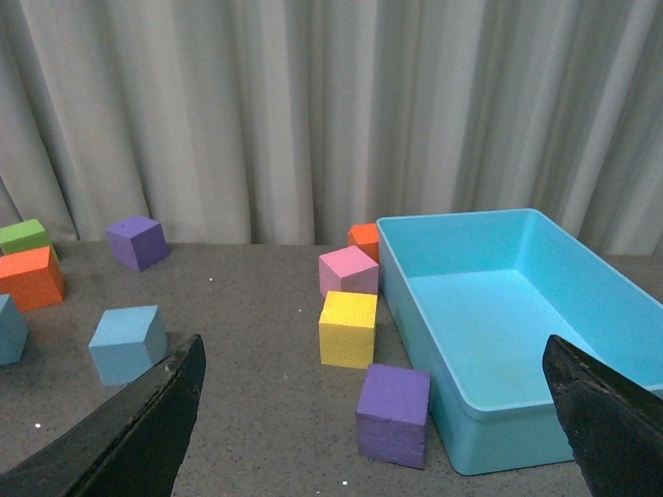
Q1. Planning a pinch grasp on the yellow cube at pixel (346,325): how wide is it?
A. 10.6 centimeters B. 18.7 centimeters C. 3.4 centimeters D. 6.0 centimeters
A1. D

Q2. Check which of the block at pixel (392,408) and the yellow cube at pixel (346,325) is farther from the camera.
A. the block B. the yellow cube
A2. B

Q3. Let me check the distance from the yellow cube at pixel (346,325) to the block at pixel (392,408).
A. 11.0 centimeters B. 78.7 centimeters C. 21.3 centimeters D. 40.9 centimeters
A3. A

